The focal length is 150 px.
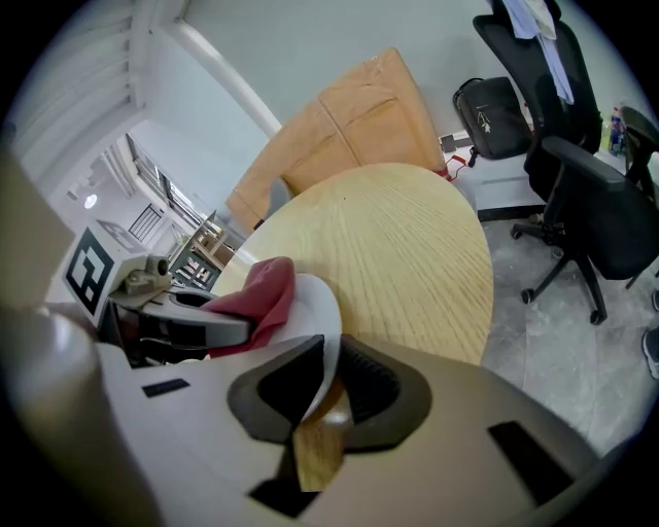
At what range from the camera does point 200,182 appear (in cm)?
154.2

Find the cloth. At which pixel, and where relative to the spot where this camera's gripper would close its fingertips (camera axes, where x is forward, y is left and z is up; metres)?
(257, 293), offset (0.043, 0.069, 0.016)

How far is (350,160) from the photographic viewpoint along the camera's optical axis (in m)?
0.759

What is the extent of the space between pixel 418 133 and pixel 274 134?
2.970ft

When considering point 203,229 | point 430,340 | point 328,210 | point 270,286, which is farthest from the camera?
point 203,229

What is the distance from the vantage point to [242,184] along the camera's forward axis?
1.258m

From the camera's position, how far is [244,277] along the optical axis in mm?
306

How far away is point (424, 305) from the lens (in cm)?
9.9

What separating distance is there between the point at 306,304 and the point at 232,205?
197.3 centimetres

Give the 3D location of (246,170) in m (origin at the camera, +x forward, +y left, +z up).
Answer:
(1.100, 0.711, 0.740)

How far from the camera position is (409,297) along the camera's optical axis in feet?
0.357

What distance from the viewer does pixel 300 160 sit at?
0.869 metres

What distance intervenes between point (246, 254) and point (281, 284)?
30.4cm

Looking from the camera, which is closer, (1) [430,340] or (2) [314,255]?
(1) [430,340]

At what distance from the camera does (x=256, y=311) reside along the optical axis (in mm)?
145

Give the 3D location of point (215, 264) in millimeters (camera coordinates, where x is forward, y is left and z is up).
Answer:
(1932, 1671, -78)

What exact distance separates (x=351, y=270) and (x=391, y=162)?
775mm

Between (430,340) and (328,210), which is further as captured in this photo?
(328,210)
